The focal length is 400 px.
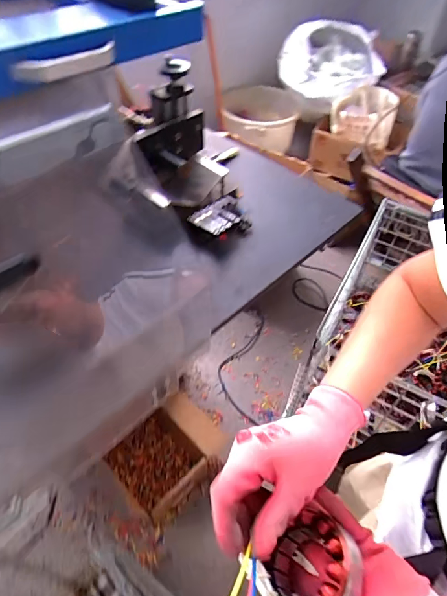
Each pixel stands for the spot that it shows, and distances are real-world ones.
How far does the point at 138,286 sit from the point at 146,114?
412 mm

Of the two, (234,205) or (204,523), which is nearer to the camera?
(234,205)

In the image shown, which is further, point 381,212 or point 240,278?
point 381,212

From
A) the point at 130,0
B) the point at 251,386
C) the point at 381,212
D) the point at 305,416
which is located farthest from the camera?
the point at 251,386

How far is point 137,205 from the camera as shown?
841mm

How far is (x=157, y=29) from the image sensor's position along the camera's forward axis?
1.905 feet

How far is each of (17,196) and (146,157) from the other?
0.845 feet

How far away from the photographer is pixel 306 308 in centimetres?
161.3

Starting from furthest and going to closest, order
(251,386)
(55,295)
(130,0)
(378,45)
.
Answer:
(378,45), (251,386), (55,295), (130,0)

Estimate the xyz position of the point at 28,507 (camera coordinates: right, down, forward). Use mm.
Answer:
(-220, 236, 452)

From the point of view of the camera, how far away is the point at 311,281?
5.307 feet

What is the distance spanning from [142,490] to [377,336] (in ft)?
3.363

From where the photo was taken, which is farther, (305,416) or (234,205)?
(234,205)

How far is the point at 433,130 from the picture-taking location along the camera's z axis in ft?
4.094

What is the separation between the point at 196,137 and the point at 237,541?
0.827 m

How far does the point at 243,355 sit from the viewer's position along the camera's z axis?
1511mm

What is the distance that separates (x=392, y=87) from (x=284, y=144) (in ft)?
1.570

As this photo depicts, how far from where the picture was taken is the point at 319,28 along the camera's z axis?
5.223 ft

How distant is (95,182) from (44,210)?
0.176 meters

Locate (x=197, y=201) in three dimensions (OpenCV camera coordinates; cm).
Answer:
(-5.3, -19.5, 81.3)

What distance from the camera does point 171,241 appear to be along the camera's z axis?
2.539 feet

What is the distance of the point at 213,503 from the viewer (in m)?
0.297

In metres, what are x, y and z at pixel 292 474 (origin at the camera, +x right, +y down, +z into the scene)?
(0.053, 0.137, 0.310)
